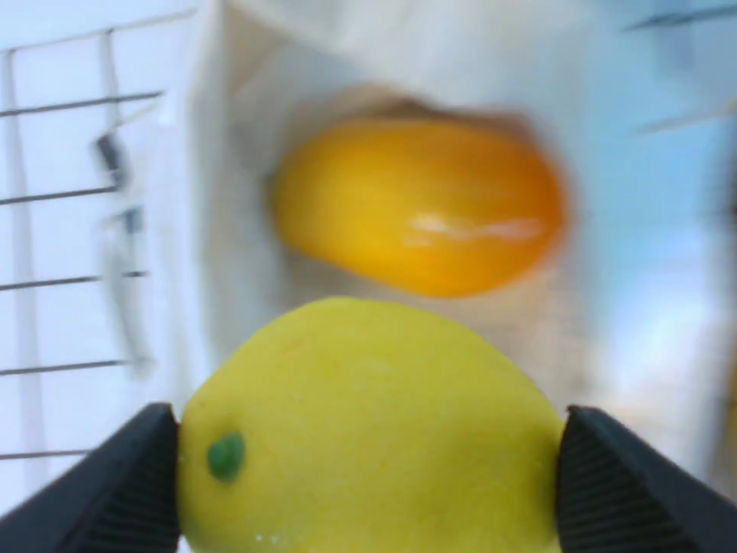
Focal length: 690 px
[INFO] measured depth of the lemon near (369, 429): 0.099 meters
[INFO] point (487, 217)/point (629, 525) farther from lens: point (487, 217)
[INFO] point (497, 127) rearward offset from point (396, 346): 0.143 meters
